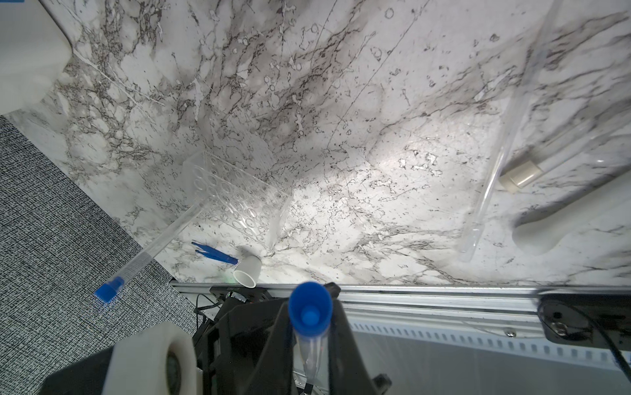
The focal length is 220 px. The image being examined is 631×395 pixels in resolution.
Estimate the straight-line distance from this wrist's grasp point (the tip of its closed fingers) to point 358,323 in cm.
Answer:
35.1

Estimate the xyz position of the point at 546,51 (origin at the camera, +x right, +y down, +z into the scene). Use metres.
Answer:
(0.144, -0.077, 0.131)

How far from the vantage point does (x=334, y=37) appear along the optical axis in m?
0.166

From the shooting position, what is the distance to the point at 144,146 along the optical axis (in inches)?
13.01

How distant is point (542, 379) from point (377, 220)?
1.034 ft

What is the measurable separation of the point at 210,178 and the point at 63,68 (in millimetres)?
227

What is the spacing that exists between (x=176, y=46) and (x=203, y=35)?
0.124 feet

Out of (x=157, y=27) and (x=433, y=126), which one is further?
(x=157, y=27)

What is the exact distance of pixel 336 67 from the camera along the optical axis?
0.177 meters

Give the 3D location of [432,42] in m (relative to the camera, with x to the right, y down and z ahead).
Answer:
(0.084, -0.092, 0.148)

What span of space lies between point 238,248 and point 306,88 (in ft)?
0.985

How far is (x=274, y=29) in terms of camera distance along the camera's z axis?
17.8 centimetres

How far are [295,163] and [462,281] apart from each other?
23.1cm

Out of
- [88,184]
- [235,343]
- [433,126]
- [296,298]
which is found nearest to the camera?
[296,298]

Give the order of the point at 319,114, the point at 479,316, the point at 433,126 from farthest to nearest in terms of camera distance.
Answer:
the point at 479,316 > the point at 319,114 > the point at 433,126

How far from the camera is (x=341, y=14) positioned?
0.514ft

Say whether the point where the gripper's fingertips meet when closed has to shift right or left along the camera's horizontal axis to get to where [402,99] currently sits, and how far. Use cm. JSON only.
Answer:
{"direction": "right", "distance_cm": 7.6}

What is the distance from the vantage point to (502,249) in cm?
21.3

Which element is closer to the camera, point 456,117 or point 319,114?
point 456,117

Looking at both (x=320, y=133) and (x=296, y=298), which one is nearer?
(x=296, y=298)

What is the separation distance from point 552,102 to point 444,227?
0.121 meters

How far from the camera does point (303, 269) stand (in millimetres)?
360

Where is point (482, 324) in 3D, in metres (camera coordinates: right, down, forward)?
(0.221, 0.158, 0.276)

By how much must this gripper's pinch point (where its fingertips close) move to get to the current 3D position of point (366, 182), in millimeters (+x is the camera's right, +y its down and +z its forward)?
(62, -57, 132)

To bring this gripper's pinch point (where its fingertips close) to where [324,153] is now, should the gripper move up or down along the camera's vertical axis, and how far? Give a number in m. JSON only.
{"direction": "up", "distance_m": 0.086}

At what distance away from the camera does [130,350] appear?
8.9cm

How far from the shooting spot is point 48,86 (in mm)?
331
